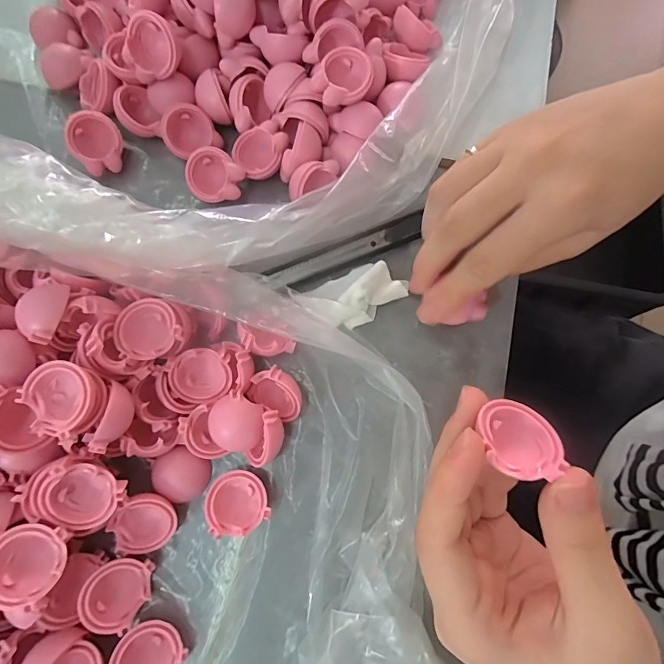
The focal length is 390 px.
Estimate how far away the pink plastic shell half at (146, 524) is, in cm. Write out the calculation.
Opposite edges: (106, 525), (177, 524)
Physical size ≈ 3.5 cm
Size in the image = √((177 − 106)² + (525 − 524)²) = 71 px
Depth = focal length × physical size ÷ size in the image = 390 × 3.5 ÷ 71 = 19.2 cm
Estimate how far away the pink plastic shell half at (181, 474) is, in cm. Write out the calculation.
Opposite edges: (151, 474), (211, 474)
Physical size ≈ 3.0 cm
Size in the image = 211 − 151 = 60 px
Depth = focal length × physical size ÷ size in the image = 390 × 3.0 ÷ 60 = 19.5 cm
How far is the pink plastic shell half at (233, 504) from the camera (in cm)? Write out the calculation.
Opposite edges: (237, 469), (237, 537)
Physical size ≈ 3.3 cm
Size in the image = 537 − 469 = 68 px
Depth = focal length × physical size ÷ size in the image = 390 × 3.3 ÷ 68 = 18.9 cm
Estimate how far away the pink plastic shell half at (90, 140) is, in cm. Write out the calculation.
Opposite edges: (95, 111), (95, 177)
Physical size ≈ 4.0 cm
Size in the image = 177 − 111 = 66 px
Depth = focal length × physical size ÷ size in the image = 390 × 4.0 ÷ 66 = 23.6 cm
